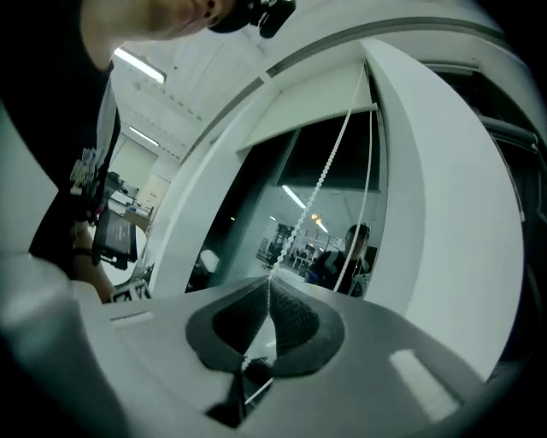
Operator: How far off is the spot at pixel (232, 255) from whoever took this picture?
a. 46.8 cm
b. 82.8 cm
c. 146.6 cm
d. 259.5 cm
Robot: b. 82.8 cm
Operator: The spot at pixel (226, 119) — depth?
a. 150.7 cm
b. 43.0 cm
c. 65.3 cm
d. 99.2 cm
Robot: a. 150.7 cm
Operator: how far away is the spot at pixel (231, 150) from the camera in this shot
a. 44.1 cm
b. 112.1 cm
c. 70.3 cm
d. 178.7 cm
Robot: c. 70.3 cm
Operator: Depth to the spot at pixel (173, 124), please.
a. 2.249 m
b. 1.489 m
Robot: a. 2.249 m
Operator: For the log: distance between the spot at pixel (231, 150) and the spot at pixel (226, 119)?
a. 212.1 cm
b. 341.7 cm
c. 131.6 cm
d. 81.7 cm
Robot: c. 131.6 cm
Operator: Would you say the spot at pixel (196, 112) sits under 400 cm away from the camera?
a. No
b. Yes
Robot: b. Yes
